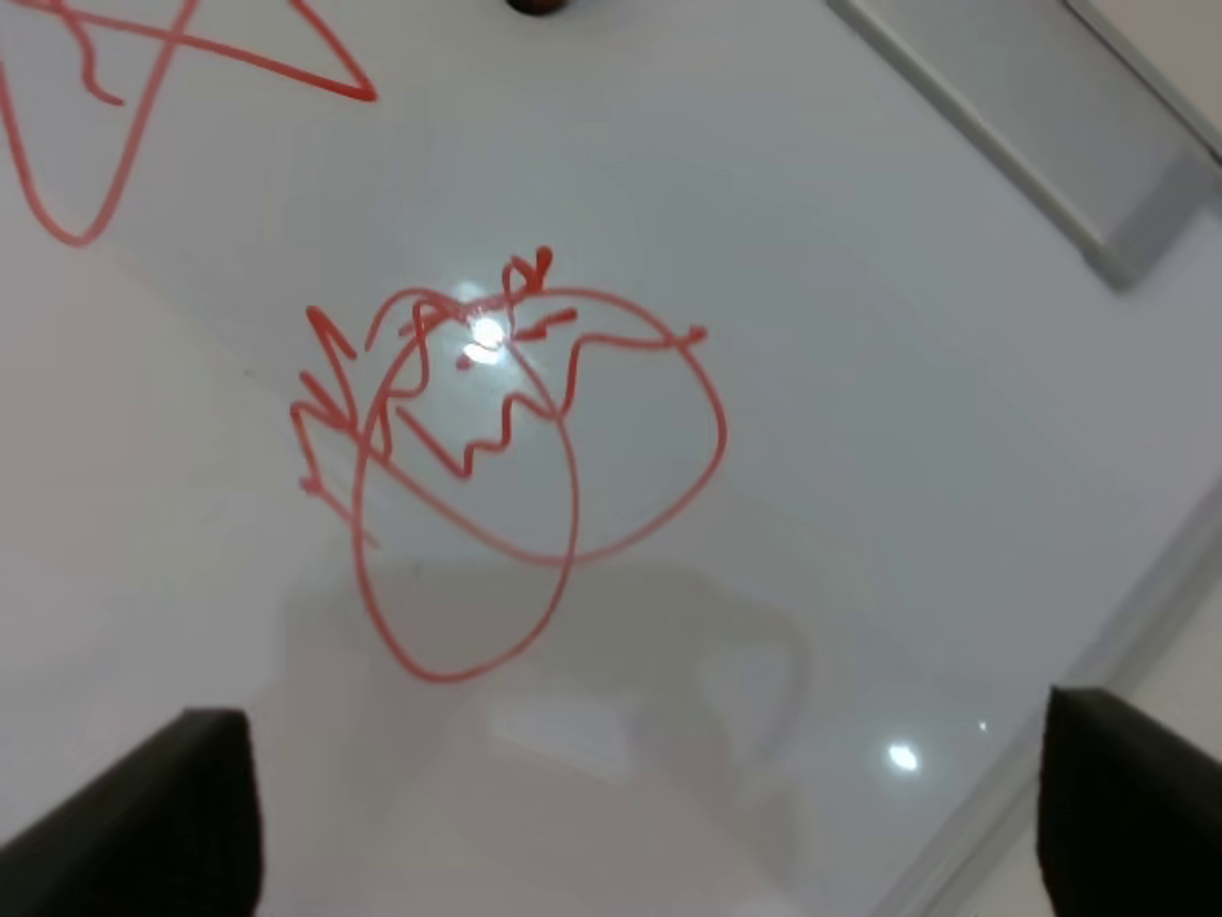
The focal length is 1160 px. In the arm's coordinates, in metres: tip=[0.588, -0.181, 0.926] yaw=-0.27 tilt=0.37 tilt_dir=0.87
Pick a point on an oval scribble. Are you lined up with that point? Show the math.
Oval scribble: pixel (506, 461)
Going straight down, the gripper lands at: (488, 530)
Offset right in the picture ≈ 0.005 m
Offset up in the picture ≈ 0.017 m
Picture right, in the arm's axes = (cos(yaw), sin(yaw)) = (cos(-0.27), sin(-0.27)) = (0.964, -0.267)
Picture up, in the arm's axes = (-sin(yaw), cos(yaw)) = (0.267, 0.964)
Move = offset right × picture right + offset up × picture up = 0.005 × (0.964, -0.267) + 0.017 × (0.267, 0.964) = (0.009, 0.015) m
New position = tip + move = (0.588, -0.181) + (0.009, 0.015) = (0.597, -0.166) m
Length of the move = √(0.009² + 0.015²) = 0.017 m
Lined up (within 0.02 m)? 0.017 < 0.02, so yes
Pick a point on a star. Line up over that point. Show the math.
Star: pixel (115, 98)
Going straight down, the gripper lands at: (488, 530)
Offset right in the picture ≈ -0.088 m
Offset up in the picture ≈ 0.104 m
Picture right, in the arm's axes = (cos(yaw), sin(yaw)) = (cos(-0.27), sin(-0.27)) = (0.964, -0.267)
Picture up, in the arm's axes = (-sin(yaw), cos(yaw)) = (0.267, 0.964)
Move = offset right × picture right + offset up × picture up = -0.088 × (0.964, -0.267) + 0.104 × (0.267, 0.964) = (-0.057, 0.124) m
New position = tip + move = (0.588, -0.181) + (-0.057, 0.124) = (0.531, -0.057) m
Length of the move = √((-0.057)² + 0.124²) = 0.136 m
Already lined up (within 0.02 m)? 0.136 ≥ 0.02, so no
